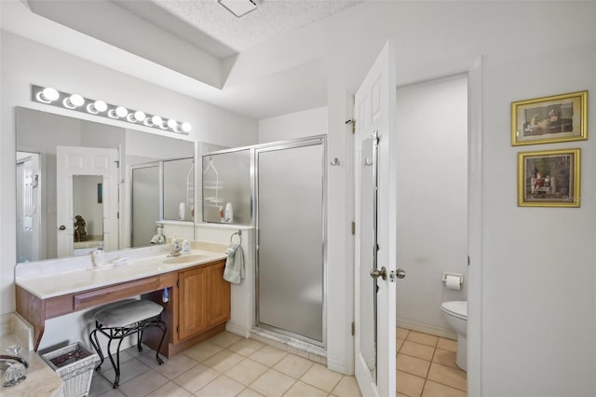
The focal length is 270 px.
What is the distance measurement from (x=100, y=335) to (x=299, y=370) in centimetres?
167

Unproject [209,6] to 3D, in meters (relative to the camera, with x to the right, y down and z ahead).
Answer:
(-0.65, -1.41, 1.96)

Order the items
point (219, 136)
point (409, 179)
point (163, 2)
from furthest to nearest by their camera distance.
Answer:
point (219, 136) → point (409, 179) → point (163, 2)

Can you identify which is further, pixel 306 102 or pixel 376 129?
pixel 306 102

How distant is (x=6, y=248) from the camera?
1.74m

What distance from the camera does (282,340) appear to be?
2410mm

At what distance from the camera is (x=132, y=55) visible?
2084 millimetres

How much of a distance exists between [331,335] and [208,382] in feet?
3.18

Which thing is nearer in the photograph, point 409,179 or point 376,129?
point 376,129

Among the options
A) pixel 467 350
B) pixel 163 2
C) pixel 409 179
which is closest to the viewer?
pixel 467 350

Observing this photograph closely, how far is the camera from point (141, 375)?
204 cm

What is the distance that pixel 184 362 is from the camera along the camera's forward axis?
221cm

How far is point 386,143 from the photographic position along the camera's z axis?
130 centimetres

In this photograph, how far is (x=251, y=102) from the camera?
120 inches

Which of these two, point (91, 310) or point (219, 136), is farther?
point (219, 136)

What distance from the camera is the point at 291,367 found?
84.4 inches

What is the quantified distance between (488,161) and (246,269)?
2.13 meters

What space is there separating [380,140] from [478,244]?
81 centimetres

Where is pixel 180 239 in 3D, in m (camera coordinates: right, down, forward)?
(-1.26, 0.43, 2.87)

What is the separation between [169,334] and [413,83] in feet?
8.72

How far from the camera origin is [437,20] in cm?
162

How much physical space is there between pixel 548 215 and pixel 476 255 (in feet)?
1.27

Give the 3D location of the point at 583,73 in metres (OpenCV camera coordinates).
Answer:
(1.38, -0.61, 1.30)
